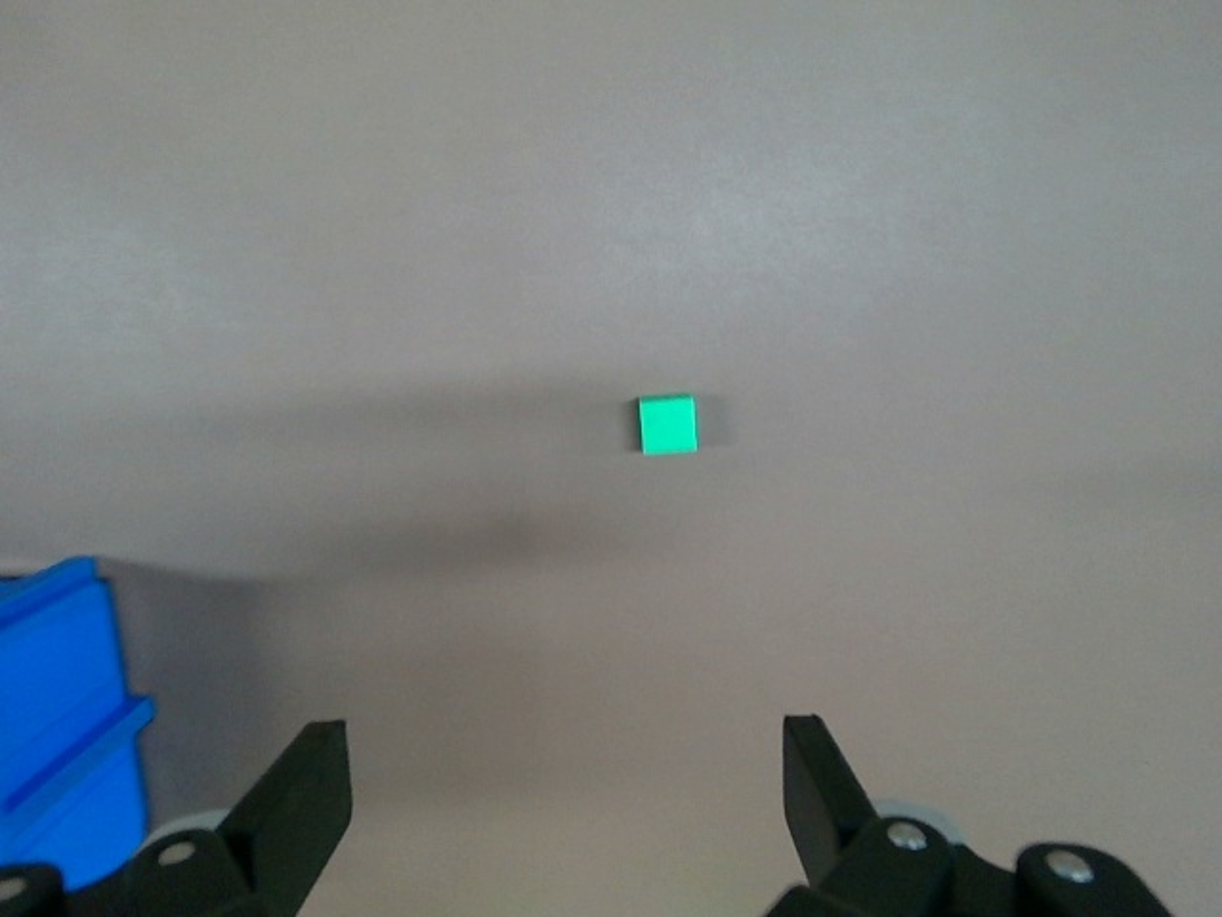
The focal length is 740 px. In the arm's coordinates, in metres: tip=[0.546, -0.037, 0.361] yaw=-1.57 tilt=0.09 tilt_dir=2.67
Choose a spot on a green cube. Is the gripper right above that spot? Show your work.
Green cube: pixel (669, 415)
Going straight down, the gripper lands at: (617, 444)
Error right in the image ≈ 0.035 m
Error up in the image ≈ 0.023 m
Image right, in the arm's axes = (cos(yaw), sin(yaw)) = (cos(-1.57), sin(-1.57)) = (0.001, -1.000)
Image up, in the arm's axes = (-sin(yaw), cos(yaw)) = (1.000, 0.001)
Move = error right · image right + error up · image up = 0.035 · (0.001, -1.000) + 0.023 · (1.000, 0.001) = (0.023, -0.035) m
New position = tip + move = (0.546, -0.037) + (0.023, -0.035) = (0.569, -0.072) m
Length of the move = √(0.023² + (-0.035)²) = 0.042 m
Lined up (within 0.02 m)? 0.042 ≥ 0.02, so no
